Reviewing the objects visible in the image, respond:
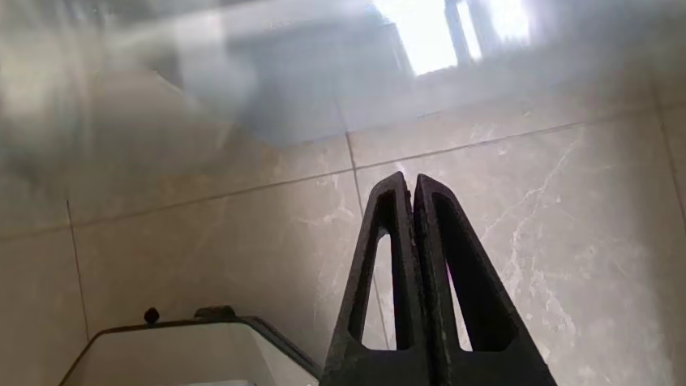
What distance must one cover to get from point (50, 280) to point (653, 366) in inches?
47.20

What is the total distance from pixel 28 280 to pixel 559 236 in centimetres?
107.8

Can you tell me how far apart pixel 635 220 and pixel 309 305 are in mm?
640

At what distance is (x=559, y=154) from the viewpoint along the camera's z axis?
988 mm

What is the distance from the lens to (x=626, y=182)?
96.6 cm

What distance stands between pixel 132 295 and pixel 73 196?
9.49 inches

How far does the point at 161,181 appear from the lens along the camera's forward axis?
3.592 ft

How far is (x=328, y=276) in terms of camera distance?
103.3 cm

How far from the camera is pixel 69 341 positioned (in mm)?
1095

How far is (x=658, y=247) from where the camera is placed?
0.95 metres

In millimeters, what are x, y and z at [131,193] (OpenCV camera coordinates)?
(-432, 1, 1100)

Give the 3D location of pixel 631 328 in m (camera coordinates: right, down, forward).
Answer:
(0.535, 0.251, 0.946)

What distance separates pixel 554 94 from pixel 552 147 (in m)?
0.10

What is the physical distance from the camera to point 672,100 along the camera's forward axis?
0.96 metres

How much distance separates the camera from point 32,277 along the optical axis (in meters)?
1.12

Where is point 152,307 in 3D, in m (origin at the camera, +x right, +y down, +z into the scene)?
(-0.384, 0.232, 1.078)

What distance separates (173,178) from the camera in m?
1.09

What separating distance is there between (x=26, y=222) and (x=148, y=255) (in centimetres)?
27.6
